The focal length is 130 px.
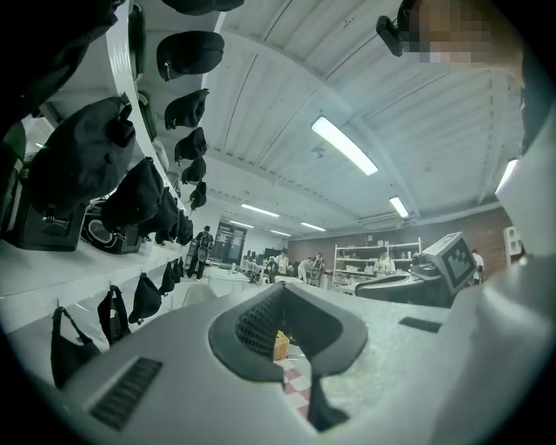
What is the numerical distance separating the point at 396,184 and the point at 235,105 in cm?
311.0

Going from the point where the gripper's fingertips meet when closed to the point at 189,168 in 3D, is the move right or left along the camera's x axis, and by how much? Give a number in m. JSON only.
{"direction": "left", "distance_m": 0.613}

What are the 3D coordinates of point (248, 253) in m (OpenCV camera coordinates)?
(-1.059, 1.150, 4.334)

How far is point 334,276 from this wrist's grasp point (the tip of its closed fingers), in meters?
5.02

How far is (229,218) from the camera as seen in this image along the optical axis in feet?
14.39

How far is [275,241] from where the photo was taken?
4.65 metres

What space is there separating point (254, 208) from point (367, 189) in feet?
9.28

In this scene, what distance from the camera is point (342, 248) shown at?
4.33 meters

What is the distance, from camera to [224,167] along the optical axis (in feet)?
8.23

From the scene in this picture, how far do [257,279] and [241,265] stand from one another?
0.76 m

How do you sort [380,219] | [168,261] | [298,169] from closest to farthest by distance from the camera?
[168,261] < [298,169] < [380,219]

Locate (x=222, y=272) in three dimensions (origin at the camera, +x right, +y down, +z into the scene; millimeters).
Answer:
(-953, 896, 2035)

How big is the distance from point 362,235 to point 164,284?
5044 millimetres

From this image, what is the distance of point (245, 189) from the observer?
3359 millimetres

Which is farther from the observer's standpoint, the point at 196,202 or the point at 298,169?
the point at 298,169

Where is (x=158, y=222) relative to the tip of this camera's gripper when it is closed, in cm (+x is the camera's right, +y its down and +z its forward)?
(-50.6, -4.4, 31.9)

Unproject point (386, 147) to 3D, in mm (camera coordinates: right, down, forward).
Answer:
(1538, -1043, 1423)

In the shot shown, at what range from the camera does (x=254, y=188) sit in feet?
10.53

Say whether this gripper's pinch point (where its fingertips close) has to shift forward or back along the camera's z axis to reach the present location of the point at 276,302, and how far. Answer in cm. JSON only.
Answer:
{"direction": "back", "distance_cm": 2.0}

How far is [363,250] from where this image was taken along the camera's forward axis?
12.432 feet

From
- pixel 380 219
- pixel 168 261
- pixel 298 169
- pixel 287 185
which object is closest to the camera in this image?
pixel 168 261

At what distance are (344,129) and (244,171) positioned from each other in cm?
186.1

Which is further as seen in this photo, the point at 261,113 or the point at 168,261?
the point at 261,113

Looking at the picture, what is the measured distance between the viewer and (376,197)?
2.70 metres

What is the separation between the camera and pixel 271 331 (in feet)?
0.26

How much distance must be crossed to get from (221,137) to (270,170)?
109.8 centimetres

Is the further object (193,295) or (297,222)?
(297,222)
